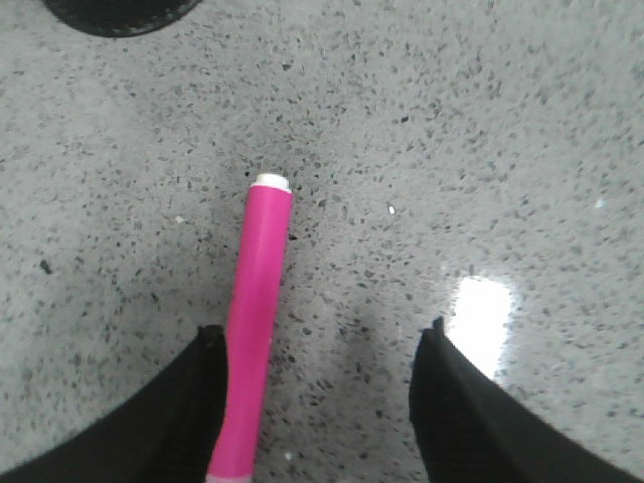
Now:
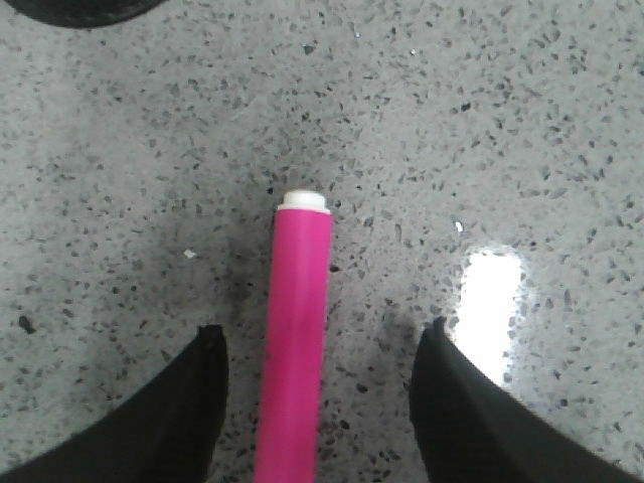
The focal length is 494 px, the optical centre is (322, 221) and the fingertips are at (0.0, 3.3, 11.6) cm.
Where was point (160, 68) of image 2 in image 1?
[168, 73]
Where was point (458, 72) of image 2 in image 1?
[400, 93]
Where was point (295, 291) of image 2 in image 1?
[258, 252]
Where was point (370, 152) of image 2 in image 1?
[328, 149]
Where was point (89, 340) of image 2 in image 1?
[94, 282]
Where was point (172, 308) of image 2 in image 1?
[162, 261]
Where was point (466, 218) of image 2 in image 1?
[398, 205]
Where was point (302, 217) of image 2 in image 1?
[268, 193]
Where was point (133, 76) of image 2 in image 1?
[146, 78]
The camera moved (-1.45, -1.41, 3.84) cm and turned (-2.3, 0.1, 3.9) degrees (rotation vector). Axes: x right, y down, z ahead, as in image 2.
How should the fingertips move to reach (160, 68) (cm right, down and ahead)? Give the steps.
Same point in image 1: (168, 73)
Lens distortion: small
Corrected for the turn = (168, 73) rotated by (2.3, -0.1, -3.9) degrees = (155, 62)
Disparity in y = 62 - 68 = -6 px, too small to triangulate
Depth by eye: about 15.7 cm
Right of the camera = (x - centre x) * depth / focal length = (160 - 322) * 15.7 / 494 = -5.1 cm
Down from the camera = (y - centre y) * depth / focal length = (68 - 221) * 15.7 / 494 = -4.9 cm
Offset = (right, down, depth) - fingertips = (-5.1, -4.9, 15.7) - (0.0, 3.3, 11.6) = (-5.1, -8.2, 4.1) cm
Between the fingers? no
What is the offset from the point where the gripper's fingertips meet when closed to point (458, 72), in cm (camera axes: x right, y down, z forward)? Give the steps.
Same point in image 1: (400, 93)
Lens distortion: small
Corrected for the turn = (400, 93) rotated by (2.3, -0.1, -3.9) degrees = (390, 67)
Disparity in x = 390 - 458 = -68 px
Pixels from centre = 390 - 322 = 68 px
Depth = (focal length * move right - pixels from centre * move ahead) / disparity = (494 * (-1.45) - 68 * 3.84) / (-68) = (-716.3 - 261.12) / (-68) = -977.42 / (-68) = 14.4 cm
Right of the camera = (x - centre x) * depth / focal length = (458 - 322) * 14.4 / 494 = 4.0 cm
Down from the camera = (y - centre y) * depth / focal length = (72 - 221) * 14.4 / 494 = -4.3 cm
Offset = (right, down, depth) - fingertips = (4.0, -4.3, 14.4) - (0.0, 3.3, 11.6) = (4.0, -7.6, 2.8) cm
Between the fingers? no
